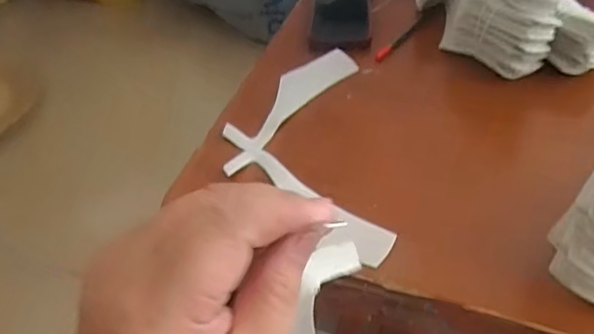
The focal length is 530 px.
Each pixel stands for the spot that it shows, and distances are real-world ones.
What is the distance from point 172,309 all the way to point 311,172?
38.0 cm

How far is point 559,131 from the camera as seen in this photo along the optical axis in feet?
1.931

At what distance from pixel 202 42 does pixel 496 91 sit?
2.979 feet

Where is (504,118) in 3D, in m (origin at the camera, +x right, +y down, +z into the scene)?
(0.236, -0.055, 0.602)

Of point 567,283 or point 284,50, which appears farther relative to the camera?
point 284,50

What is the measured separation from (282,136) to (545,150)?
0.291m

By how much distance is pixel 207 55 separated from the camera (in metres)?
1.338

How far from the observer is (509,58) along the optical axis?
56.5 cm

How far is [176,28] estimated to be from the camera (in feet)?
4.420

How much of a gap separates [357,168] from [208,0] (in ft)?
3.041

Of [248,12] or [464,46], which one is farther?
[248,12]

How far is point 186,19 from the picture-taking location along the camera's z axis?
4.496ft

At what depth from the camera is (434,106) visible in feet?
1.981

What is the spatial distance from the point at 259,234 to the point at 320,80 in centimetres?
44.7

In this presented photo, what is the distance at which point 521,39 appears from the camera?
548 millimetres

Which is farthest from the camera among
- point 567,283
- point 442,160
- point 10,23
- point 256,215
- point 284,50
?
point 10,23

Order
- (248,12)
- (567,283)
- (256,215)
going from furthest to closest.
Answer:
(248,12) > (567,283) > (256,215)

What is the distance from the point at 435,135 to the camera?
1.928ft

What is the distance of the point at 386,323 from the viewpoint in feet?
2.490

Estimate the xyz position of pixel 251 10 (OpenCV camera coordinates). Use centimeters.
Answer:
(-11.3, -38.7, 130.7)

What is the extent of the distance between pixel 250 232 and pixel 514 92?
0.522 meters

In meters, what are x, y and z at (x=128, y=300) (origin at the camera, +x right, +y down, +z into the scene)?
(-0.052, 0.041, 0.163)

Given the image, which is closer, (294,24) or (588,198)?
(588,198)
